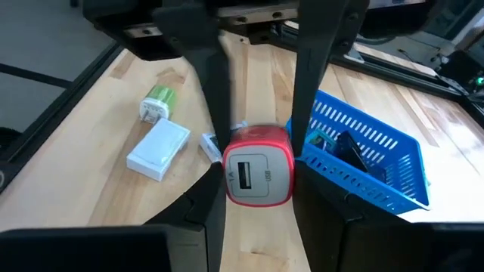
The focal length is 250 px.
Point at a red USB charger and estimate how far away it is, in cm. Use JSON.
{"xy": [258, 162], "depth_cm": 9.8}
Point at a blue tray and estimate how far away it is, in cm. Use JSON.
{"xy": [390, 148], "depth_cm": 30.4}
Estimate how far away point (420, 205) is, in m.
0.217
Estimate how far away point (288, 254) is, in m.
0.211
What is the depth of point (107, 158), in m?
0.222
